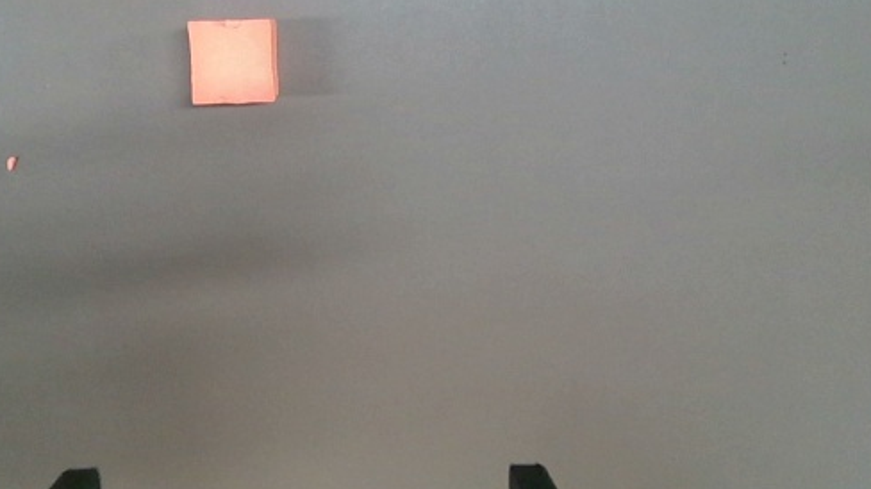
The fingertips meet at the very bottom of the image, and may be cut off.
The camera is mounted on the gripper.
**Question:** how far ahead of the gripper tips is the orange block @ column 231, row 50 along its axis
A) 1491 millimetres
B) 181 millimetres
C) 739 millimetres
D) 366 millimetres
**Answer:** D

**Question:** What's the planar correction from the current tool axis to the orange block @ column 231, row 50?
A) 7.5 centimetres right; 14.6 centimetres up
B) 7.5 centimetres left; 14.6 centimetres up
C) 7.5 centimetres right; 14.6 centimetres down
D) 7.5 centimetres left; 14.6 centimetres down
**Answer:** B

